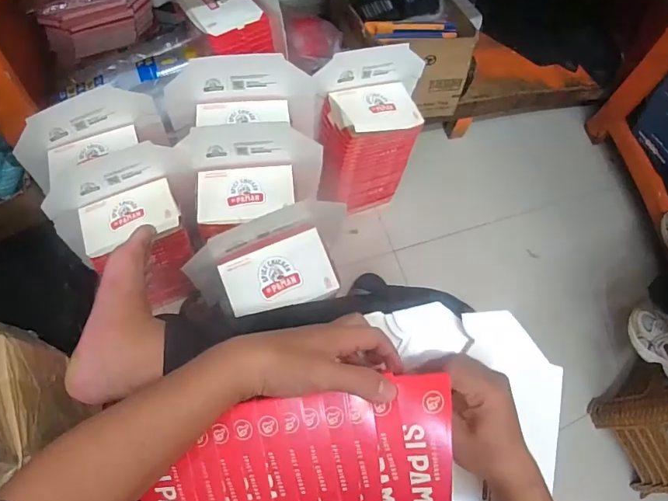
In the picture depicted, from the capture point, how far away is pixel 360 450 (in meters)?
0.349

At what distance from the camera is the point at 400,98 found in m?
0.955

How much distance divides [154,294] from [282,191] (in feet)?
1.396

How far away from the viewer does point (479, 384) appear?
381mm

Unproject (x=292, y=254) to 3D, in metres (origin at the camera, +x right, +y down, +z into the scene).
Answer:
(-0.067, 0.007, 0.781)

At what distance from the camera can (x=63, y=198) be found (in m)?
0.745

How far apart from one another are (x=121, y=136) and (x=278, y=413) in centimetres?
66.4

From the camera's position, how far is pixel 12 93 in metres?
0.624

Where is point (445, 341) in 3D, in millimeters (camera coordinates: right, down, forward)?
(116, 88, 477)

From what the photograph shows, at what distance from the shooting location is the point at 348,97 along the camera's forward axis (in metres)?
0.932

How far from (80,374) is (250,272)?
13.51 inches

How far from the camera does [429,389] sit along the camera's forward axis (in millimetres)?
353

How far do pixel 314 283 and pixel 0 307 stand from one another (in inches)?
31.10

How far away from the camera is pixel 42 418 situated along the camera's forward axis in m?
0.545

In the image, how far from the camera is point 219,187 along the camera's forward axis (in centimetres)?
86.0

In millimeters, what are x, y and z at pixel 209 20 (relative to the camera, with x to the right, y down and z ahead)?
(-198, -417, 772)

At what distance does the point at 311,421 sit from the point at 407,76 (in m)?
0.810

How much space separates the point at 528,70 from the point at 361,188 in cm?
71.3
